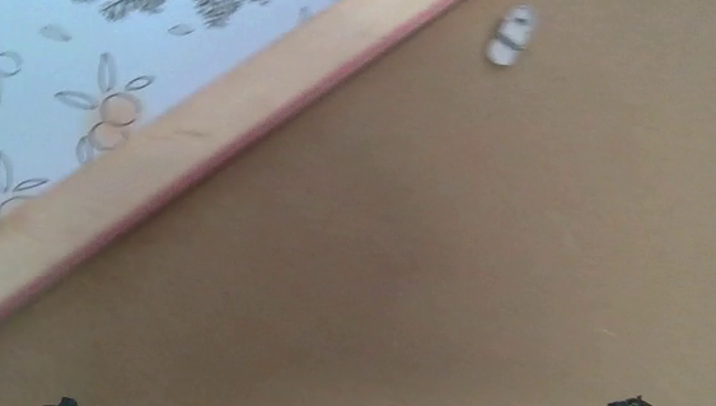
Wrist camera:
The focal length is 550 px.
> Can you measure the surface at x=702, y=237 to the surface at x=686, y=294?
0.8 inches
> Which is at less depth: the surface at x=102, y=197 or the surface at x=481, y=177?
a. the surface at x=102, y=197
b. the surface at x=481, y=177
a. the surface at x=102, y=197
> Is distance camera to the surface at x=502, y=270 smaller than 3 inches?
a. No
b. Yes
a. No
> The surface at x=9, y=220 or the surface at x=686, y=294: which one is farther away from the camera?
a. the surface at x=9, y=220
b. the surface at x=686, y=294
b. the surface at x=686, y=294
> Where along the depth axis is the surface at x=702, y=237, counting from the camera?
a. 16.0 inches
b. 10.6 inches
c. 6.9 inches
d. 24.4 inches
c. 6.9 inches
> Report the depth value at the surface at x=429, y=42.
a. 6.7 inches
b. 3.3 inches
a. 6.7 inches
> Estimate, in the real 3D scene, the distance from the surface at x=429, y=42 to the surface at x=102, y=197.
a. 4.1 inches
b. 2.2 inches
a. 4.1 inches
